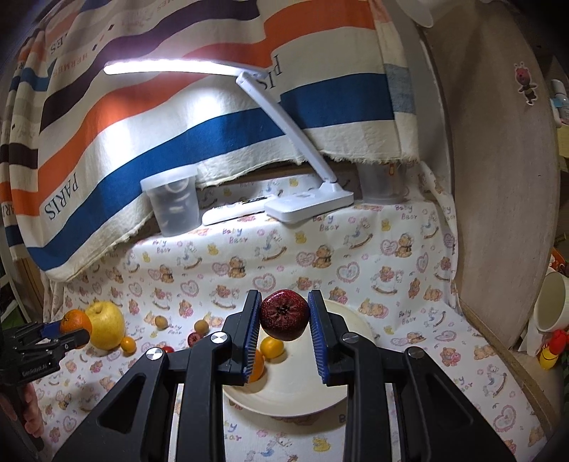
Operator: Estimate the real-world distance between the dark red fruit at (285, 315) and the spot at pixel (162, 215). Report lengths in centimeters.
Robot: I'd say 30.8 cm.
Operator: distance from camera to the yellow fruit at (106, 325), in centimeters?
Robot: Its depth is about 24.8 cm.
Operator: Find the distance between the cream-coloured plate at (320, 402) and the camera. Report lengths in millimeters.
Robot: Somewhere near 173 mm.
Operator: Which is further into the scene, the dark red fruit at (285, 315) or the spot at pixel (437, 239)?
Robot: I think the spot at pixel (437, 239).
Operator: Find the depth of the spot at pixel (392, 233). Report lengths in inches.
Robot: 12.2 in or so.
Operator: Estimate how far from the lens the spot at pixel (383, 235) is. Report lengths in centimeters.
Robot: Estimated at 31.2 cm.
